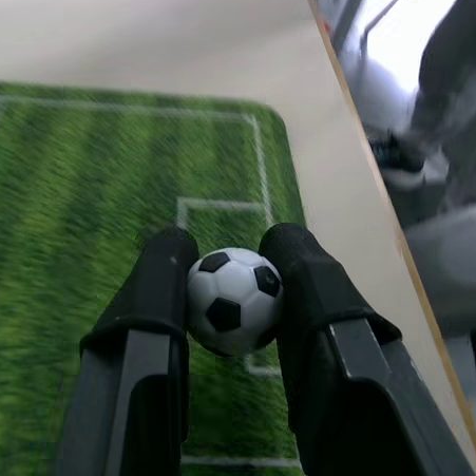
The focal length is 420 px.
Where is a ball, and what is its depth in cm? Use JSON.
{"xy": [234, 288], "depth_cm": 7.8}
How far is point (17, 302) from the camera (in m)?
0.12
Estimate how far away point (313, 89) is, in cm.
19.6
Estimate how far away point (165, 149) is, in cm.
16.3
